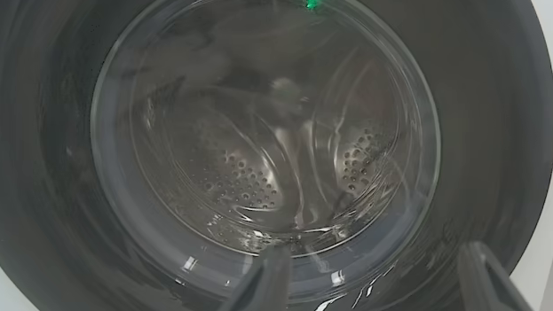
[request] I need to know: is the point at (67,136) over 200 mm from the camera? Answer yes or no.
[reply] yes
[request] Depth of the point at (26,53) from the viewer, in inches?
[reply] The camera is 13.7 in from the point at (26,53).
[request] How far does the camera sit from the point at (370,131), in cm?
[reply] 39.7 cm from the camera.
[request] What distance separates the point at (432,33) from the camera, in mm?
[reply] I'd say 323 mm.
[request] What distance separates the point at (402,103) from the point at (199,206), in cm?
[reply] Roughly 22.8 cm.
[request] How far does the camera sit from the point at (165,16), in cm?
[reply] The depth is 36.2 cm.
